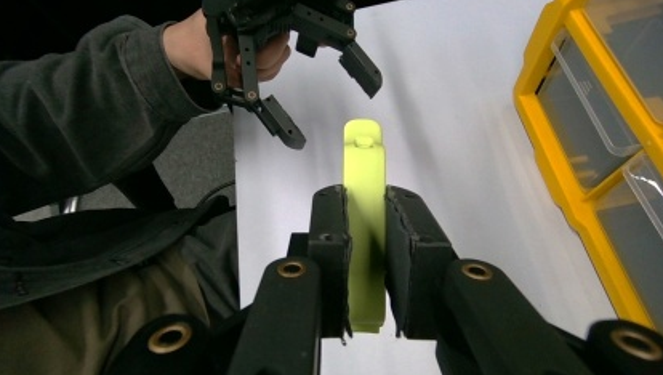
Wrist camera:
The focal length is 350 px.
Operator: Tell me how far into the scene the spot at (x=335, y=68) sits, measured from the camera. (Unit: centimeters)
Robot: 44.0 centimetres
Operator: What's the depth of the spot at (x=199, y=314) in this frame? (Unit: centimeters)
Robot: 42.4 centimetres
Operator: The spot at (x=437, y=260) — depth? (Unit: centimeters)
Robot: 7.0 centimetres
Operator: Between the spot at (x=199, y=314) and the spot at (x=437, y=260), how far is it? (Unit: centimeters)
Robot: 42.3 centimetres
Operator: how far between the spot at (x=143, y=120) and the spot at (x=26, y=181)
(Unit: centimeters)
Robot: 15.3 centimetres
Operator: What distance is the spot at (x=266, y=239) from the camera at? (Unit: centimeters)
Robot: 34.9 centimetres
